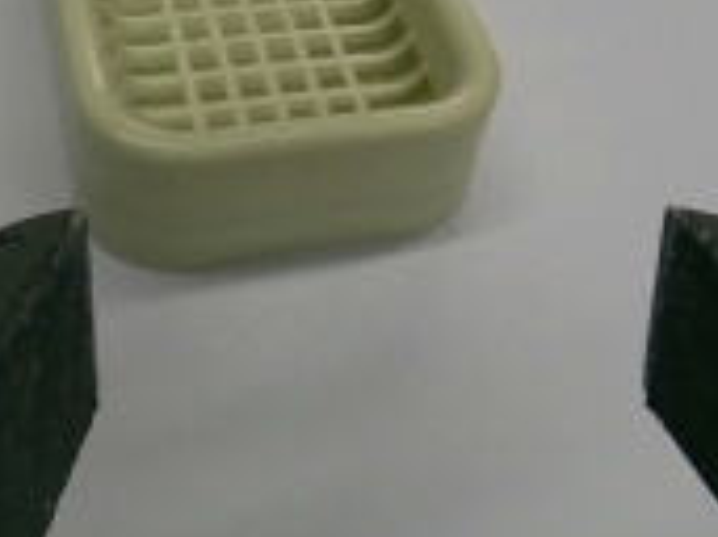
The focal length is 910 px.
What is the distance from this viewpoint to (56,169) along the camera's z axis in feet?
0.624

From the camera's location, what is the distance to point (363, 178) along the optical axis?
0.175m

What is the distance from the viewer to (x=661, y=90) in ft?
0.779

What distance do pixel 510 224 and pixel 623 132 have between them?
0.149ft

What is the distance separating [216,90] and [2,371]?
0.129m

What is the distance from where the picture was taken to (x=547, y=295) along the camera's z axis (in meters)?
0.193

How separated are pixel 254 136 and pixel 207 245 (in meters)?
0.027

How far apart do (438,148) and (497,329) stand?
0.126 ft

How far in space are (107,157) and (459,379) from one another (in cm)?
7.8

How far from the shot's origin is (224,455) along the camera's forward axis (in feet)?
0.529

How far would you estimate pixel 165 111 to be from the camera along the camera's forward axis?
182 millimetres

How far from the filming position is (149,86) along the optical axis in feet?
0.610

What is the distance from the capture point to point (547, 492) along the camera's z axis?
16.8 cm

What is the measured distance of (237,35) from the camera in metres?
0.207

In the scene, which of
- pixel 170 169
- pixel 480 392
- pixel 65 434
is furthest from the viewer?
pixel 480 392

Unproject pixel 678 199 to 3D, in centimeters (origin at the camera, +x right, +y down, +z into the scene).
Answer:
(7.3, -1.6, 21.6)

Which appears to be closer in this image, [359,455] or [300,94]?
[359,455]

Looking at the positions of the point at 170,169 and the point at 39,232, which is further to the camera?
the point at 170,169

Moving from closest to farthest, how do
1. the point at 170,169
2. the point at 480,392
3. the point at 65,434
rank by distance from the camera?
the point at 65,434 < the point at 170,169 < the point at 480,392

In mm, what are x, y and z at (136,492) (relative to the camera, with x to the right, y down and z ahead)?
(-38, 38, 155)

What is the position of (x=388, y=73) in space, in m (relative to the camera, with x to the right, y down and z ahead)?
(0.006, -0.044, 0.204)

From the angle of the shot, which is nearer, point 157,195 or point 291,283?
point 157,195

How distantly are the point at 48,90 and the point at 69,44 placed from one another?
0.037 metres
